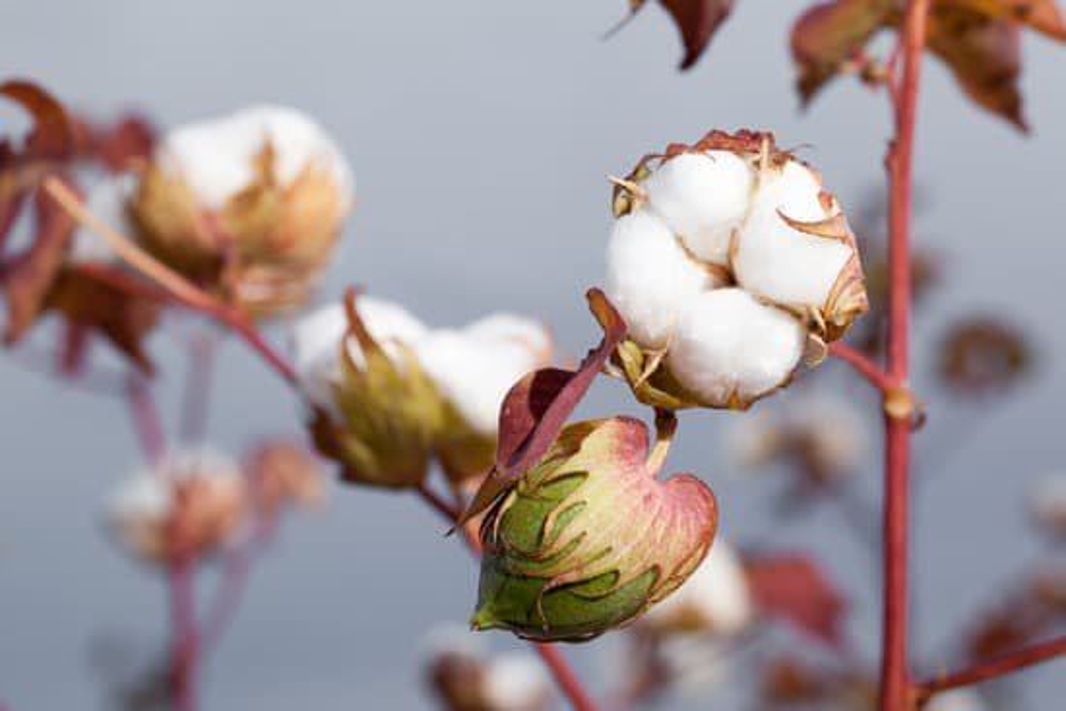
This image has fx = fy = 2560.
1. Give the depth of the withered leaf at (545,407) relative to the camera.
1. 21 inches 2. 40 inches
1. 21 inches
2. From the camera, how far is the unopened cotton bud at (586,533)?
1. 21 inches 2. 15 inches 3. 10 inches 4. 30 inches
1. 21 inches
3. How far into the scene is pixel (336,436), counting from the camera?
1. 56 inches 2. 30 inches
2. 30 inches
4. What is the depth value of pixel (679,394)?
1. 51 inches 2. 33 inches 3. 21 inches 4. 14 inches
3. 21 inches
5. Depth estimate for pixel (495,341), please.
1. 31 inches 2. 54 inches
1. 31 inches
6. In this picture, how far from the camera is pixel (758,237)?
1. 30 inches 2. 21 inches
2. 21 inches
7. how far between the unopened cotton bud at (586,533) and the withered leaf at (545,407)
1 inch
